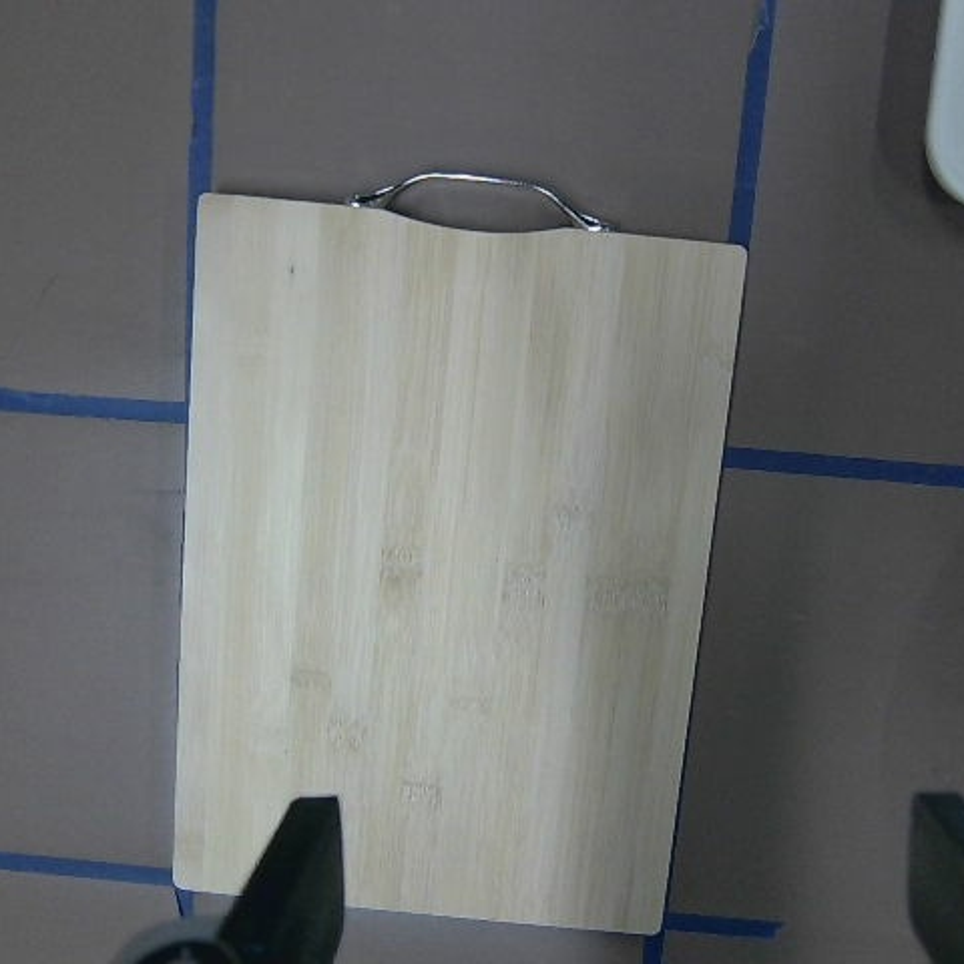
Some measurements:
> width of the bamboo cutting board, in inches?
9.6 inches
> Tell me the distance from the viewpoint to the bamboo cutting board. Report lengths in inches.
16.8 inches
